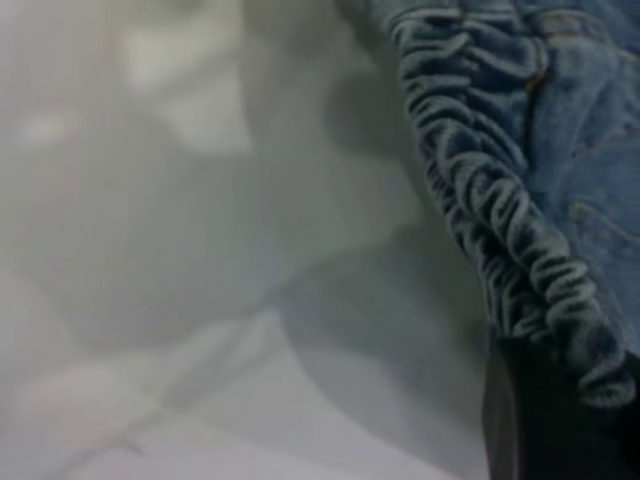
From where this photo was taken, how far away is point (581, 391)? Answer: 10.9 cm.
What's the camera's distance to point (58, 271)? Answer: 19.4 cm.
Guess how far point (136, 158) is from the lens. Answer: 19.3 cm.
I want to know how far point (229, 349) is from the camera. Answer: 22.6 cm.
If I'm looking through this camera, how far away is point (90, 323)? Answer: 20.1 cm.
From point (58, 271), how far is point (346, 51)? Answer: 11.7 cm.
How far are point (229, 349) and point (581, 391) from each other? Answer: 14.3 cm.
